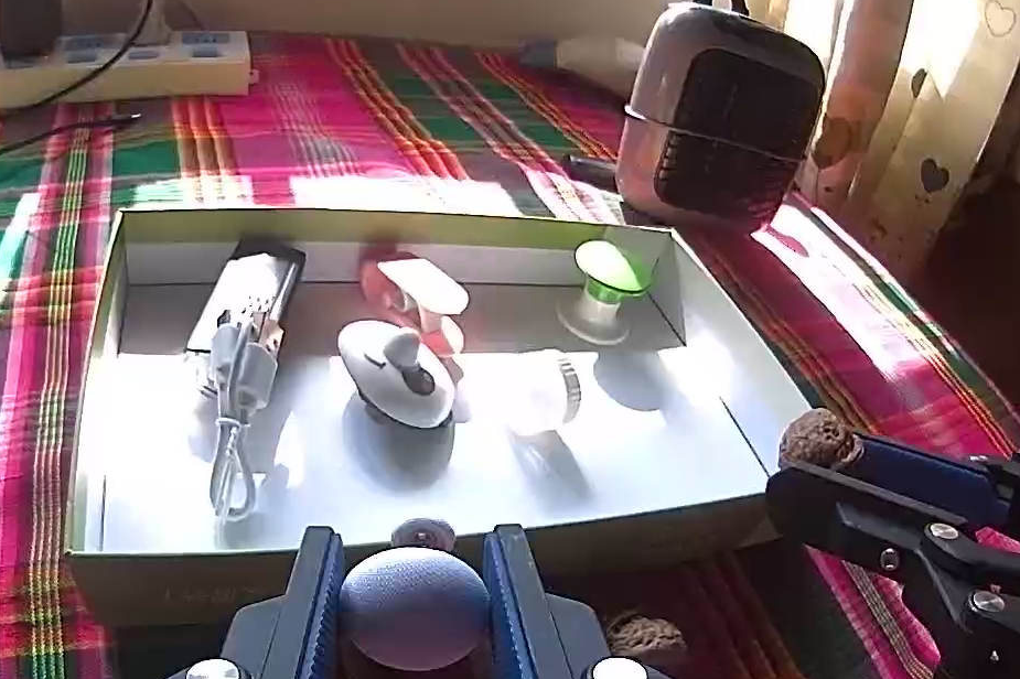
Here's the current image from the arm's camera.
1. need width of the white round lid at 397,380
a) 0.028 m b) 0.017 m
a
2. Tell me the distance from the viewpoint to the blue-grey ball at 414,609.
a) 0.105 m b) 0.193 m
a
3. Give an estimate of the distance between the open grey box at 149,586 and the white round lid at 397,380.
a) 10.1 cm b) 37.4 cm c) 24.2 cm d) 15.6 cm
a
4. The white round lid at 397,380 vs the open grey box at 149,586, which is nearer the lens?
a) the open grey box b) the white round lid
a
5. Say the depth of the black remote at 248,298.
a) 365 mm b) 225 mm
b
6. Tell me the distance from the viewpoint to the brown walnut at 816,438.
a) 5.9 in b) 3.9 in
a
